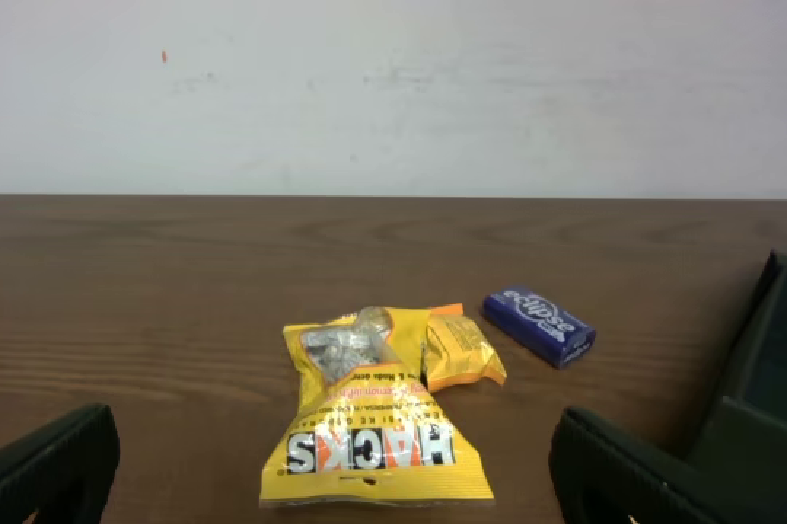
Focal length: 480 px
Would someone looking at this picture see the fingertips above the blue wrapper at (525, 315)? no
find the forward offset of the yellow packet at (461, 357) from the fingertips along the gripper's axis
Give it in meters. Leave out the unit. 0.186
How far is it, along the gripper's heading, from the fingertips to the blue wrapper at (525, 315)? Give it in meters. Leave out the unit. 0.234
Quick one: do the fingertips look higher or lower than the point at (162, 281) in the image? lower
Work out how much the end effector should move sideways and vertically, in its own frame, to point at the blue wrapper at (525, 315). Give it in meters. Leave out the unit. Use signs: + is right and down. (+0.148, +0.121)
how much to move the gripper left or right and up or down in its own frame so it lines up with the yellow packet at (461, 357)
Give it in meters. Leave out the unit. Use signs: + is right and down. (+0.088, +0.124)
